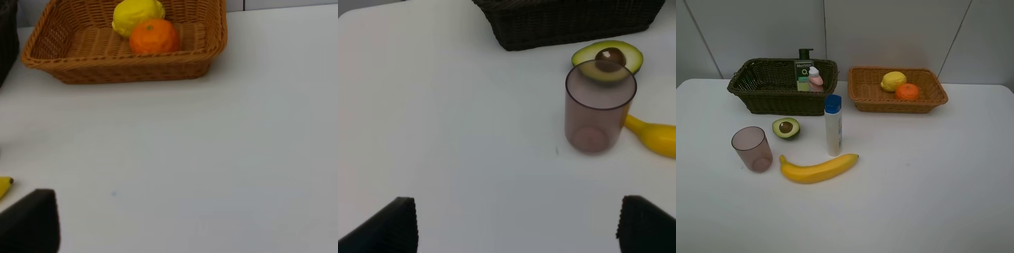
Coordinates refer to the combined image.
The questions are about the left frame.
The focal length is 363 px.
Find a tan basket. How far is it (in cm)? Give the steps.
Pixel: (120, 68)
Endpoints: (27, 41), (227, 29)
Size in the image = √((227 - 27)² + (41 - 29)²) = 200 px
True size ≈ 29.9 cm
Depth = focal length · true size / size in the image = 363 · 29.9 / 200 = 54.3 cm
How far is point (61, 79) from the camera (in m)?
0.571
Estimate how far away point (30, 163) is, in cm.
48.5
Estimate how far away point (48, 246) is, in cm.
11.2
